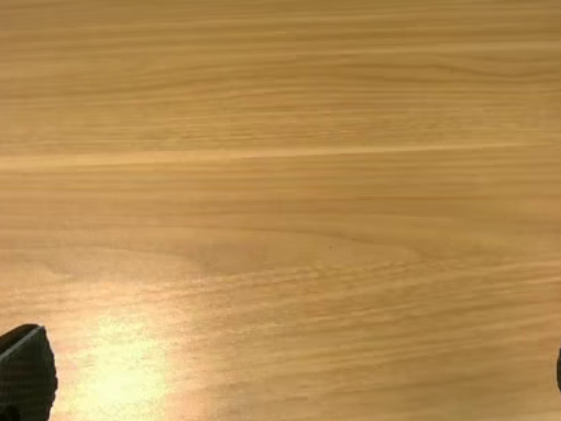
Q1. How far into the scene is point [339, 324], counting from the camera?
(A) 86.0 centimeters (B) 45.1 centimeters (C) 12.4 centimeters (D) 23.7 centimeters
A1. (D) 23.7 centimeters

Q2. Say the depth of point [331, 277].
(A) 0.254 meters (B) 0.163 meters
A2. (A) 0.254 meters

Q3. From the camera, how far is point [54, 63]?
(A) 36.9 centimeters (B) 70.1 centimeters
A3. (A) 36.9 centimeters

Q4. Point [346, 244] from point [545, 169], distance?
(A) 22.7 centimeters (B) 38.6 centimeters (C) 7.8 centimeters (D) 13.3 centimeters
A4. (D) 13.3 centimeters

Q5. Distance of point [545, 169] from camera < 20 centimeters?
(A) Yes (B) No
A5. (B) No

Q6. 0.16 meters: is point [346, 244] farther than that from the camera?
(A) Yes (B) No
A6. (A) Yes

